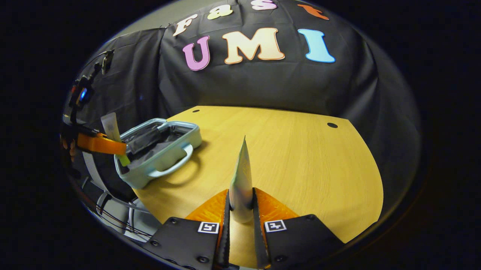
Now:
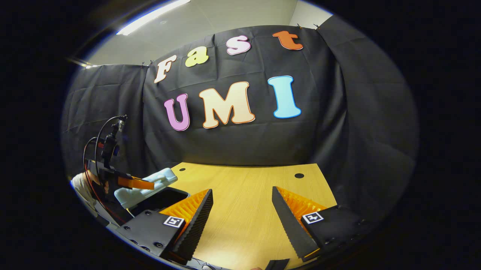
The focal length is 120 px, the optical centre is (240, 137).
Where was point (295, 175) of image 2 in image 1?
[328, 124]
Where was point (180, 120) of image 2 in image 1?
[199, 59]
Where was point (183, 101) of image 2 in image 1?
[204, 42]
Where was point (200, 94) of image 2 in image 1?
[224, 36]
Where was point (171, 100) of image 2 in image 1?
[191, 44]
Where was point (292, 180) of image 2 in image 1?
[325, 128]
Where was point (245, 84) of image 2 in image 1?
[274, 29]
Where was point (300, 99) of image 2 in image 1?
[333, 50]
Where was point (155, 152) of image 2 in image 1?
[169, 99]
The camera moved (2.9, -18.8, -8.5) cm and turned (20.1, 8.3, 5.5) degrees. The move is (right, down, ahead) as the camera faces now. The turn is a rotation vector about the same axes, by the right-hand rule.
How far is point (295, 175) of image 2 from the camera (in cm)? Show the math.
In image 1: (328, 124)
Lens distortion: too large to triangulate
Depth by eye ≈ 62.6 cm
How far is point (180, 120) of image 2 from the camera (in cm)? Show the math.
In image 1: (199, 59)
Lens distortion: too large to triangulate
Depth by eye ≈ 87.0 cm
